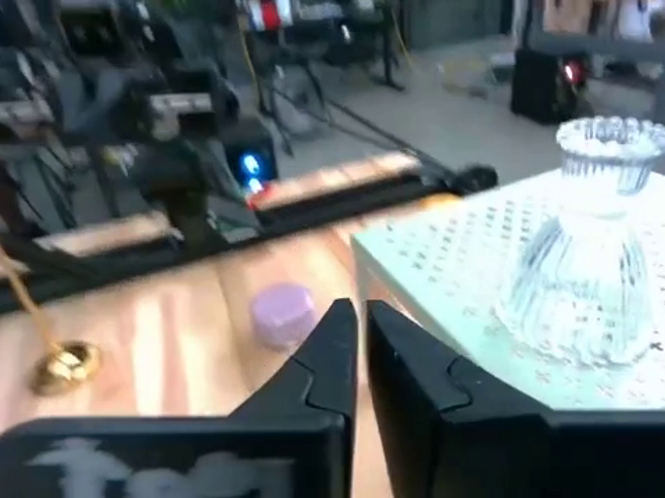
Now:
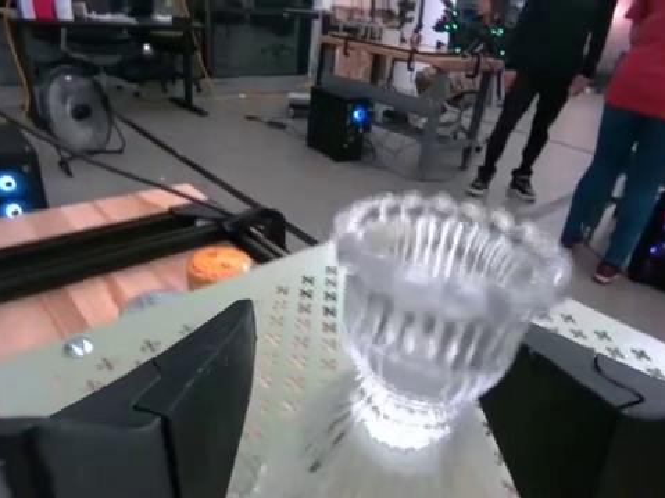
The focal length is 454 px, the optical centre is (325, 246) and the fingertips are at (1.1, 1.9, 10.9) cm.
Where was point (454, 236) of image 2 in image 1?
[617, 133]
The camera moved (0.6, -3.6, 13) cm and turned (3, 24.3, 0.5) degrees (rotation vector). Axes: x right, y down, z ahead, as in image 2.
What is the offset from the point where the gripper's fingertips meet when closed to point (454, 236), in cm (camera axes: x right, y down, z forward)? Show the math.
Match in image 1: (617, 133)
Lens distortion: too large to triangulate
Estimated depth ≈ 9.2 cm
Right of the camera = (x − centre x) × depth ÷ focal length = (454 − 325) × 9.2 ÷ 454 = 2.6 cm
Down from the camera = (y − centre y) × depth ÷ focal length = (236 − 246) × 9.2 ÷ 454 = -0.2 cm
From the fingertips = (right, down, depth) − fingertips = (2.6, -0.2, 9.2) − (1.1, 1.9, 10.9) = (1.5, -2.1, -1.7) cm
Between the fingers? no
